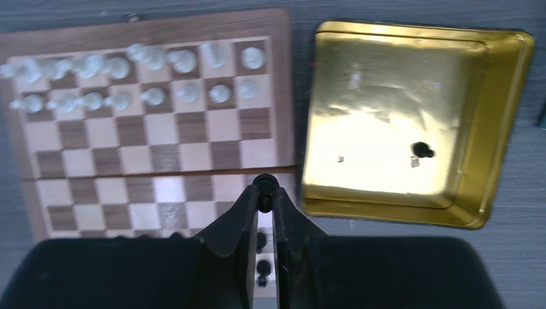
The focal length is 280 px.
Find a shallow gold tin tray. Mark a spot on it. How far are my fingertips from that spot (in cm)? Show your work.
Where the fingertips would meet: pixel (263, 191), depth ≈ 14.9 cm
Shallow gold tin tray: pixel (416, 84), depth ≈ 27.1 cm
Ahead = object depth - fingertip depth = 27.1 - 14.9 = 12.2 cm
Right of the fingertips ≈ 14.7 cm
Down from the fingertips ≈ -9.0 cm
Distance = √(ahead² + right² + down²) = √(12.2² + 14.7² + (-9.0)²) = 21.1 cm
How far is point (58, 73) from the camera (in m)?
0.263
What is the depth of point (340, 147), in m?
0.288
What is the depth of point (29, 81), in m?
0.267
